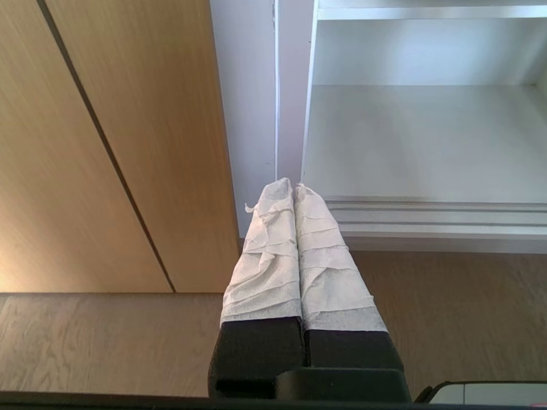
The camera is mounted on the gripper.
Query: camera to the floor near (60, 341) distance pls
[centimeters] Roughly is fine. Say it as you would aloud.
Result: Seventy-six centimetres
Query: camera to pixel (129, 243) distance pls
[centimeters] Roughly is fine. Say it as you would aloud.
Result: Sixty-seven centimetres
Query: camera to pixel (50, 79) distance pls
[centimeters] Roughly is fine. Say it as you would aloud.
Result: Forty-one centimetres
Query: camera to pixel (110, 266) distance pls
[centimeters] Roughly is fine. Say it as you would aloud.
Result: Seventy-three centimetres
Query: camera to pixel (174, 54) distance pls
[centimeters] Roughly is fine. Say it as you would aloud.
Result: Forty centimetres
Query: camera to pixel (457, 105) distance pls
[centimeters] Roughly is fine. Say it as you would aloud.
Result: One hundred thirteen centimetres
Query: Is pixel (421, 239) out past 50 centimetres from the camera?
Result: Yes
